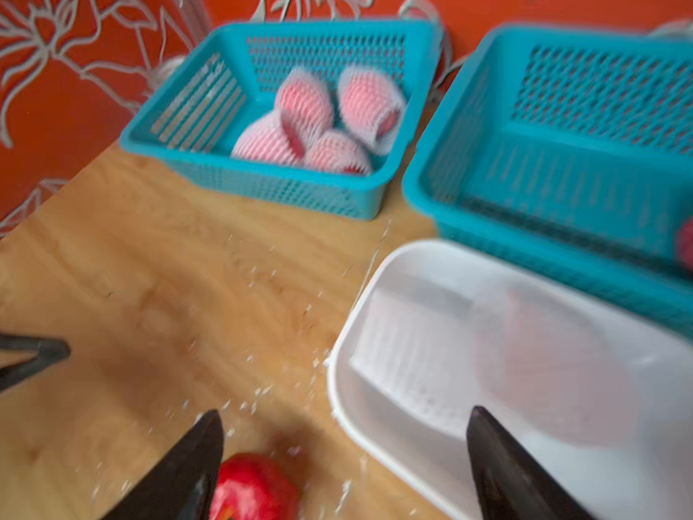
Question: depth check: the spot at pixel x=631, y=482 beyond the spot at pixel x=370, y=144?
Answer: no

Question: depth check: the spot at pixel x=387, y=356 beyond the spot at pixel x=463, y=84?
Answer: no

Question: depth check: the spot at pixel x=358, y=73 beyond the spot at pixel x=664, y=38?
Answer: yes

Question: does the spot at pixel x=181, y=88 sit further than 0.2 metres away from the lens
Answer: yes

